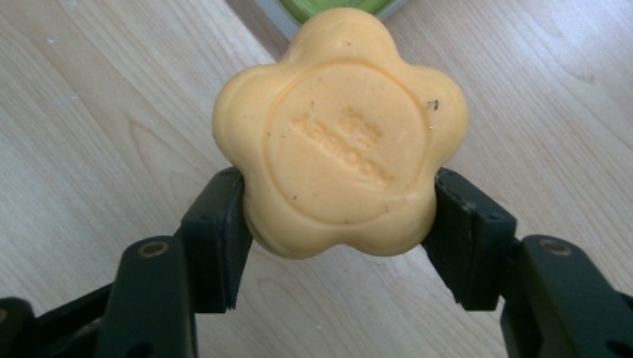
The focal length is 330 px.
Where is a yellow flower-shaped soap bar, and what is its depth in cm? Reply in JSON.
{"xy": [341, 121], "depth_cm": 7.0}
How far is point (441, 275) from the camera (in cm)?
8.4
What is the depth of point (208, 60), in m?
0.16
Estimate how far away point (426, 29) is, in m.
0.18
